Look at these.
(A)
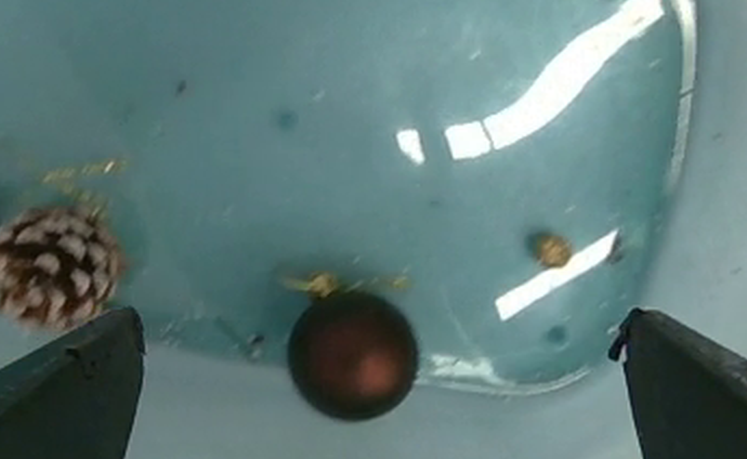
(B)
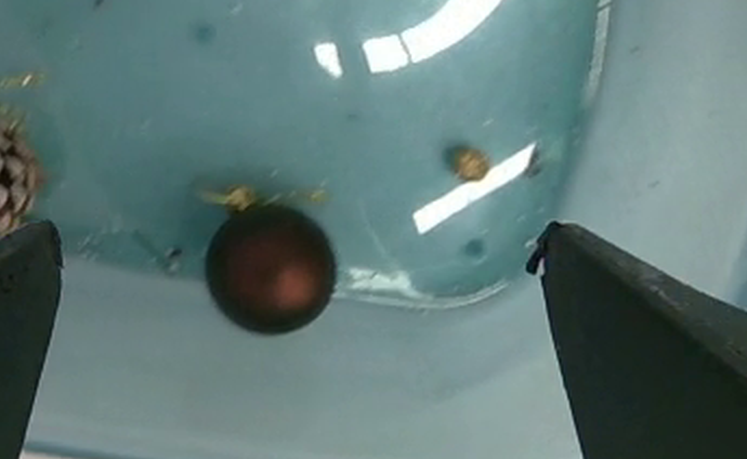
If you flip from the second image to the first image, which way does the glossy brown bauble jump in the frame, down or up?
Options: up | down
down

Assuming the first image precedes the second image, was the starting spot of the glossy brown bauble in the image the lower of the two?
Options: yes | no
yes

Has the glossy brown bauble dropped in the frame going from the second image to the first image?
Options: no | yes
yes

